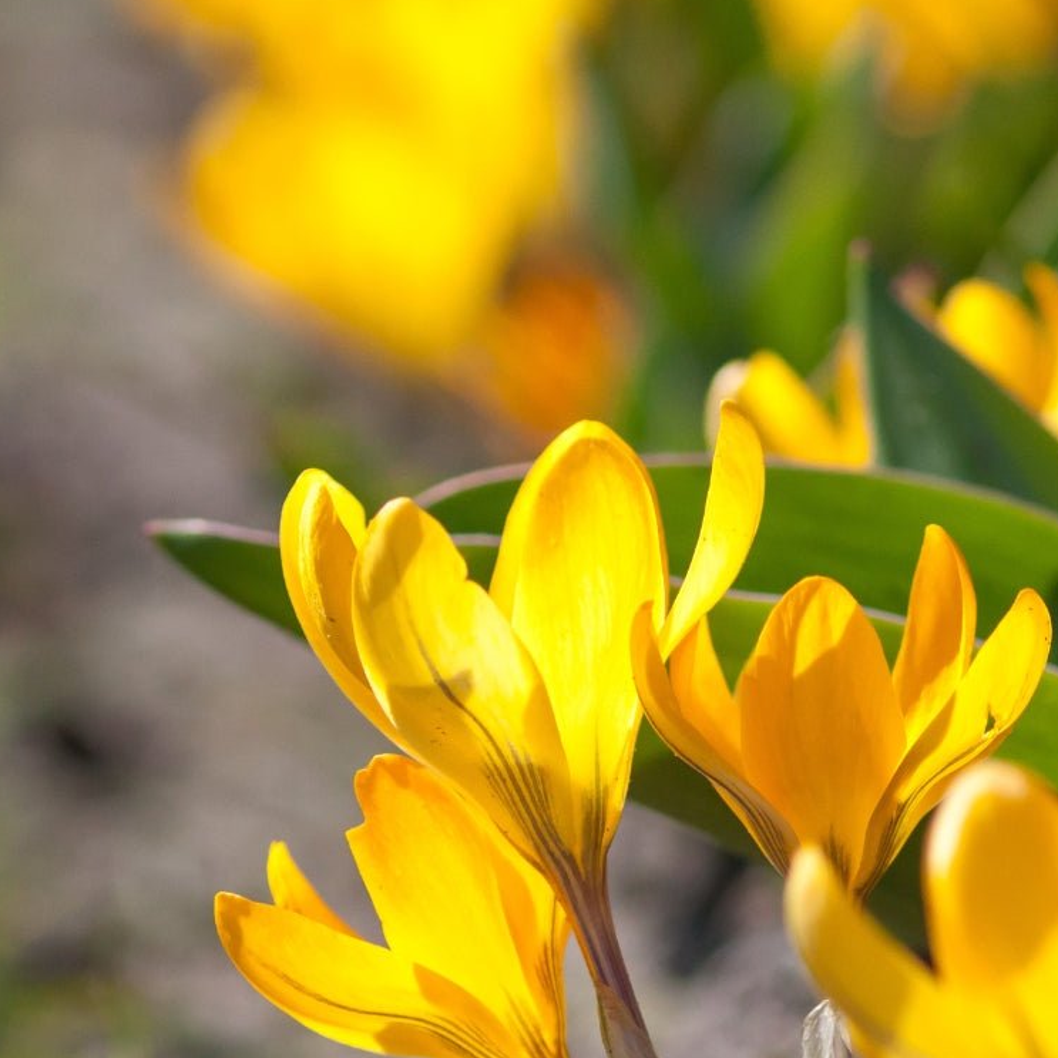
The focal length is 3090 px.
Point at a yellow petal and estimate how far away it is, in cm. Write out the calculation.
Location: (584, 607)
Edge pixels: (577, 423), (594, 870)
Apparent span = √((594 − 577)² + (870 − 423)²) = 447 px
Physical span ≈ 4.0 cm
Distance = focal length × physical span / apparent span = 3090 × 4.0 / 447 = 27.7 cm
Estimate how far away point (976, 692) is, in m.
0.268
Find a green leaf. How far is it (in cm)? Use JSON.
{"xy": [883, 543], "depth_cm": 32.1}
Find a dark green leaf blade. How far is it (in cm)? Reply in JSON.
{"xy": [961, 412], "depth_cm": 34.8}
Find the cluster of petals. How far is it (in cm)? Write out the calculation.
Location: (846, 708)
Edge pixels: (675, 752), (1045, 654)
Apparent span = √((1045 − 675)² + (752 − 654)²) = 383 px
Physical span ≈ 3.4 cm
Distance = focal length × physical span / apparent span = 3090 × 3.4 / 383 = 27.4 cm
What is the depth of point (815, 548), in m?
0.321
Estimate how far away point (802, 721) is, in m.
0.273
